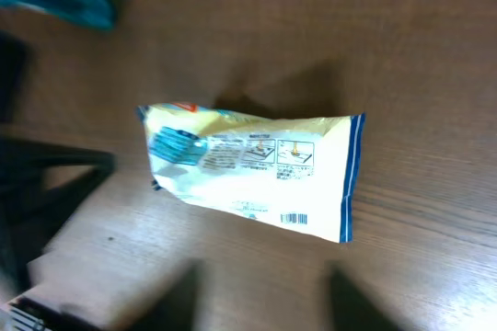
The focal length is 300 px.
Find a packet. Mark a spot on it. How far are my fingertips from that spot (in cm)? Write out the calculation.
Where the fingertips would meet: at (261, 273), depth ≈ 9.5 cm
Packet: at (266, 169), depth ≈ 24.8 cm
Ahead = object depth − fingertip depth = 24.8 − 9.5 = 15.3 cm
Right of the fingertips ≈ 0.4 cm
Down from the fingertips ≈ -3.0 cm
Total distance = √(ahead² + right² + down²) = √(15.3² + 0.4² + (-3.0)²) = 15.6 cm
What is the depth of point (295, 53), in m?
0.275
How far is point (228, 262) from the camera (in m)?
0.362
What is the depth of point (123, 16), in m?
0.336
